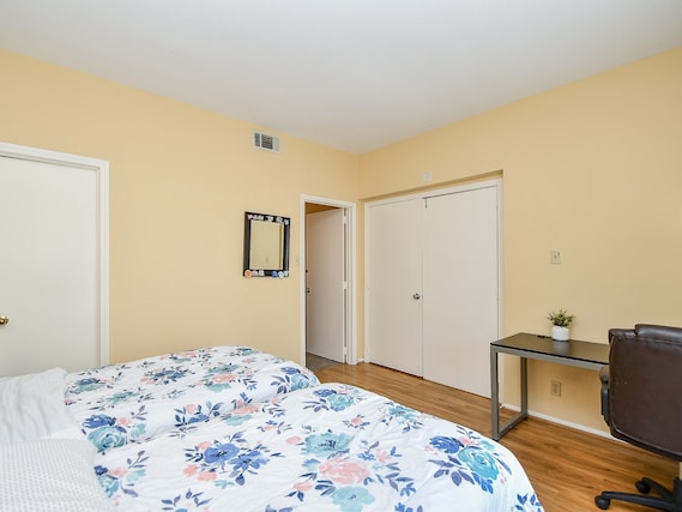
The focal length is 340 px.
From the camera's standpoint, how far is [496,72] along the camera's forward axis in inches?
98.0

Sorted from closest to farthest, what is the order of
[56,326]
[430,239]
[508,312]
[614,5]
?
[614,5] < [56,326] < [508,312] < [430,239]

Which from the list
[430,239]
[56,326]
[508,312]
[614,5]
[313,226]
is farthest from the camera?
[313,226]

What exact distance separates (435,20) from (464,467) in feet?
7.19

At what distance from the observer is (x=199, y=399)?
5.16 feet

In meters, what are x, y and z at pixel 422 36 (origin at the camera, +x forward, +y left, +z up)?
(2.09, -0.50, 1.34)

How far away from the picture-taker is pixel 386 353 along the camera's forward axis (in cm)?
416

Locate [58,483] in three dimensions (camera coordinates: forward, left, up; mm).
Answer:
(811, 680, -548)

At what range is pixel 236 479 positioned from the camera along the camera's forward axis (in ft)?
3.31

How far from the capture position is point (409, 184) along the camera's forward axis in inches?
148

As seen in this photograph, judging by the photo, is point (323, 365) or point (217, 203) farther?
point (323, 365)

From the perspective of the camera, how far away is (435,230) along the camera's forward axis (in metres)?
3.62

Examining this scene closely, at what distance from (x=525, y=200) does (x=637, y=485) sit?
2.00 meters

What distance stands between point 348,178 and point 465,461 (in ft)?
11.7

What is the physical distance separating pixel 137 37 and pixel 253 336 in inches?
99.3

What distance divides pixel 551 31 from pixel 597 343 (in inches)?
83.7

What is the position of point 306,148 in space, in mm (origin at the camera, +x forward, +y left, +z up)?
(3800, 388, 1204)

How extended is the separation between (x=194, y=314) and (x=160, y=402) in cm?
154

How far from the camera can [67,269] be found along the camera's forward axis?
8.02ft

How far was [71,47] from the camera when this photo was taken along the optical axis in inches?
85.2

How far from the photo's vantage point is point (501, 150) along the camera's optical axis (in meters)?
3.03

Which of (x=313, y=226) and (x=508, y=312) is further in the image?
(x=313, y=226)
